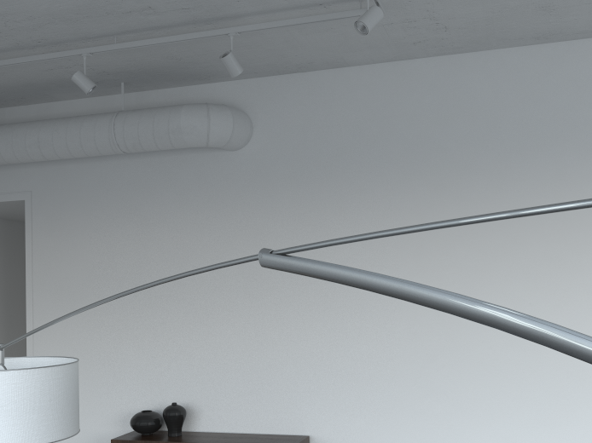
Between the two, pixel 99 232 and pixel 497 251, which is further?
pixel 99 232

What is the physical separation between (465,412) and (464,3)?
2.60m

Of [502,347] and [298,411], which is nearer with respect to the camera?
[502,347]

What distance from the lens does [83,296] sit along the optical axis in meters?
5.92

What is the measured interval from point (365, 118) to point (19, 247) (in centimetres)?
403

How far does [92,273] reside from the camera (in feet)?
19.4

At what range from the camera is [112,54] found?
16.4 feet

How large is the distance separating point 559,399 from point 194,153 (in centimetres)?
310

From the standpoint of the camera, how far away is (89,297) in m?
5.91

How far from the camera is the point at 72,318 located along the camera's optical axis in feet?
19.5

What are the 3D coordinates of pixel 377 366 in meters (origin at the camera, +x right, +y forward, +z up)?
(0.56, 5.22, -1.01)

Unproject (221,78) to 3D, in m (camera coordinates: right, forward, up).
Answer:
(-0.55, 5.63, 1.06)

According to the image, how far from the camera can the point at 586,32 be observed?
4888 millimetres

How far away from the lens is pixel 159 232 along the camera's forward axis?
18.9ft

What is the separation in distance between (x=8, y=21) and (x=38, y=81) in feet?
4.05

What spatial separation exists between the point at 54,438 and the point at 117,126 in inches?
148

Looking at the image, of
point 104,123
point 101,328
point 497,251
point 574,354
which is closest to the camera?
point 574,354

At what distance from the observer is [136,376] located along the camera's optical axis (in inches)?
226

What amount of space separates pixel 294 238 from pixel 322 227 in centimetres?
22

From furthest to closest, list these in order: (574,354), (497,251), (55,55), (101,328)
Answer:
(101,328), (497,251), (55,55), (574,354)

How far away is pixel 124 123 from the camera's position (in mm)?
5431

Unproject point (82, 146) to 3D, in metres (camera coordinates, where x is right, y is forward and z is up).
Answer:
(-1.57, 5.56, 0.56)

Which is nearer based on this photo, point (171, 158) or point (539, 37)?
point (539, 37)
